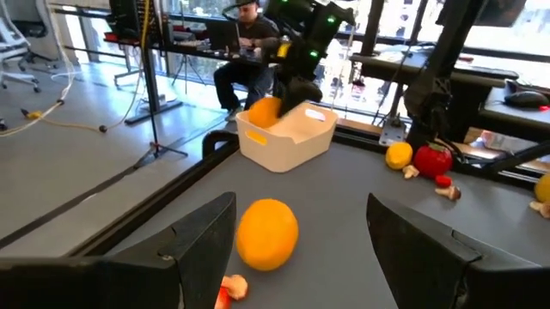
**What is the depth of the orange fruit at (268,226) relative to the white basket at (281,146), as seen from the camera: farther or closer?**
closer

**From the camera's perspective, does the hand sit right or left of the orange fruit at (268,226)?**
right

**For the white basket at (281,146) to reach the orange fruit at (268,226), which vertical direction in the image does it need to move?**
down

